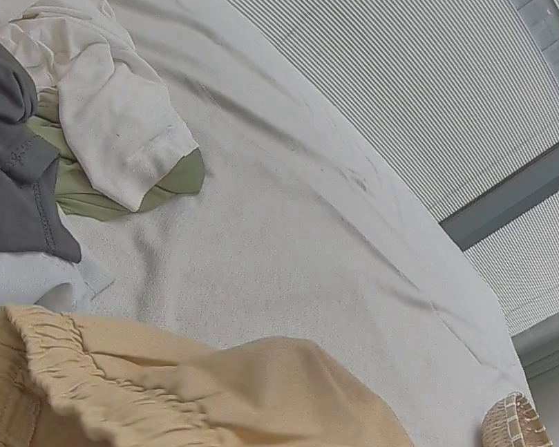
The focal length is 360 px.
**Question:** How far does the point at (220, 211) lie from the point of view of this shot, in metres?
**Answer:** 0.337

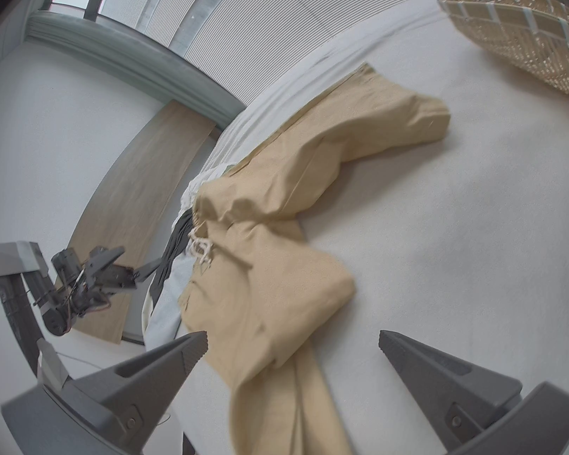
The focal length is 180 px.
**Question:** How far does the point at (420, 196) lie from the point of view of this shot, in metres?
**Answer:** 0.107

